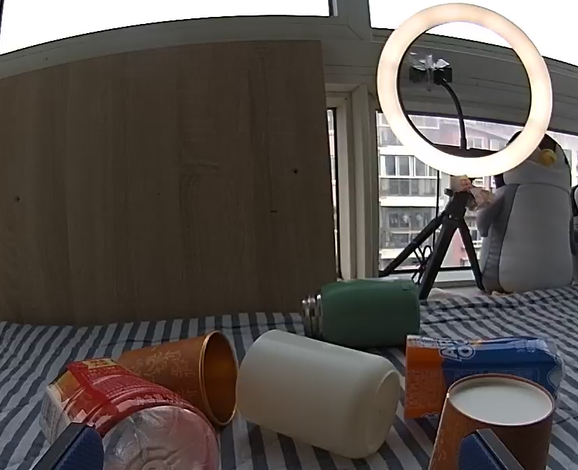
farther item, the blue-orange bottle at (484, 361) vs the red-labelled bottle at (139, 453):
The blue-orange bottle.
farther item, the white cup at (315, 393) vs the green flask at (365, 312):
The green flask.
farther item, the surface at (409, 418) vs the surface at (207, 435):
The surface at (409, 418).
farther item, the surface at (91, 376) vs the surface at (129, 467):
The surface at (91, 376).
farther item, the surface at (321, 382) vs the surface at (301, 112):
The surface at (301, 112).
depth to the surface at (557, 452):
23 centimeters.
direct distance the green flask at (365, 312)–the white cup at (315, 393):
20 centimeters.
